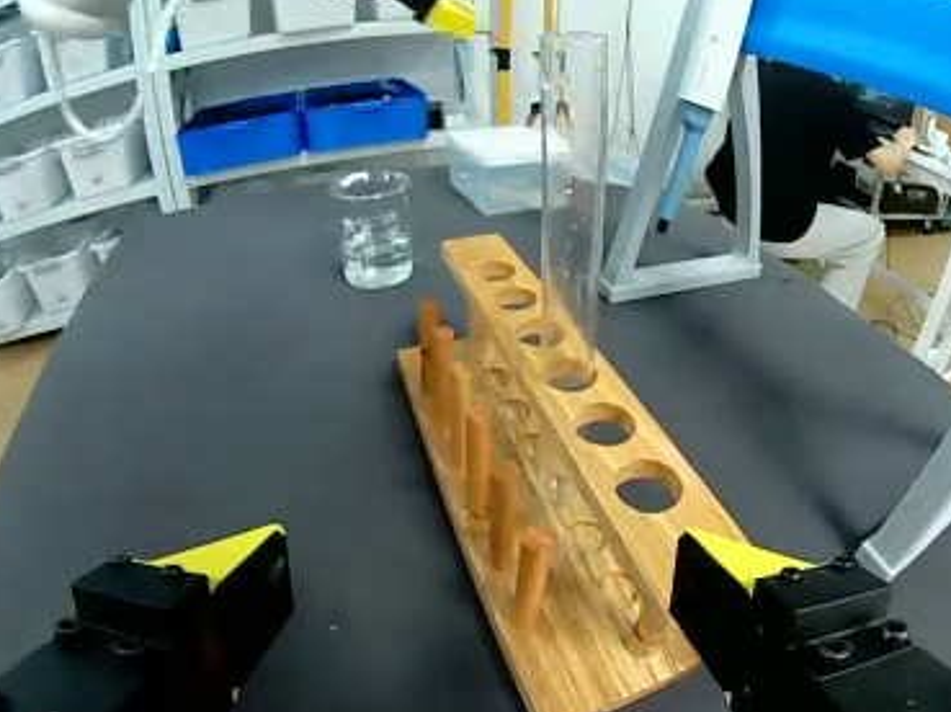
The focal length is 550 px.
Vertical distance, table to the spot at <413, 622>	0mm
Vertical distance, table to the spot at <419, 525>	0mm
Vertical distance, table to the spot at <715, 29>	213mm
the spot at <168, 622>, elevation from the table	151mm
